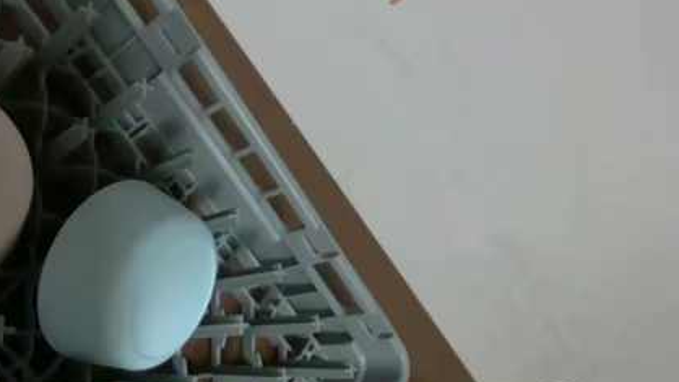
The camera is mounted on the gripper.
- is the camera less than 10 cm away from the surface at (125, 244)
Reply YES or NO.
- NO.
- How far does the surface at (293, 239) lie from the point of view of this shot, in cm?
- 43.7 cm.
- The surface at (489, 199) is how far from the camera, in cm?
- 55.4 cm.
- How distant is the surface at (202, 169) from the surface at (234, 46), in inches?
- About 6.7 in, straight-line.
